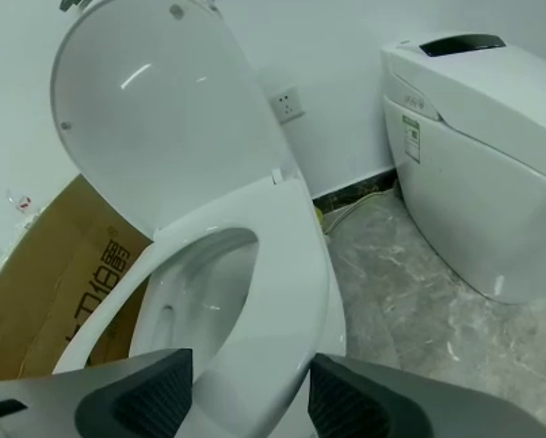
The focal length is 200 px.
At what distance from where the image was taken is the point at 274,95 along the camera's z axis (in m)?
0.569

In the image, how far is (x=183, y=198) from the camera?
0.378 m

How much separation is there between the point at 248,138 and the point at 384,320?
562 mm

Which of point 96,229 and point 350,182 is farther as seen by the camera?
point 350,182

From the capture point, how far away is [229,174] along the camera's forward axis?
1.166 ft

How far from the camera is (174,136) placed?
0.308 metres

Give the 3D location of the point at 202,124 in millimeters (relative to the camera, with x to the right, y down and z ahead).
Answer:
(-106, -150, 301)

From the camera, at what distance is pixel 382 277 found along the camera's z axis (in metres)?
0.587

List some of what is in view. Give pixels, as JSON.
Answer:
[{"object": "seat", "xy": [289, 278]}]

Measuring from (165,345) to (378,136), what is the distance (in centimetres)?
84.4

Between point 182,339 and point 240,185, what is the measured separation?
0.305 m

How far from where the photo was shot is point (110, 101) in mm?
258

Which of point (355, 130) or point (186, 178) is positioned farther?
point (355, 130)

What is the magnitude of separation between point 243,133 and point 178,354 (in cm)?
31.0

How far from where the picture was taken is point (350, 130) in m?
0.655

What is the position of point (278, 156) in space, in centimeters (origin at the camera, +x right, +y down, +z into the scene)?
(1.0, -10.3, 34.0)

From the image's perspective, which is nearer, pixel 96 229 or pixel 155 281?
pixel 155 281

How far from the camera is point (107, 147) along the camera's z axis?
299 millimetres
